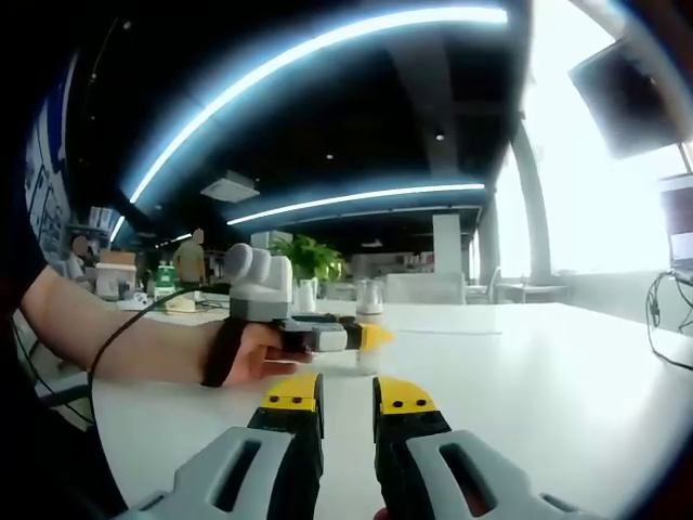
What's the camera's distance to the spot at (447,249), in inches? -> 194.5 in
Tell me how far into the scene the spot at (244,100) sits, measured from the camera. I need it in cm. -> 179.4 cm
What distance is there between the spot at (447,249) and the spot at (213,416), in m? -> 5.319 m
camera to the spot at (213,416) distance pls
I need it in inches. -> 5.7 in
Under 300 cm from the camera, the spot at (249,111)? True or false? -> True
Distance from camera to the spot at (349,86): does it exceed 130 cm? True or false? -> True
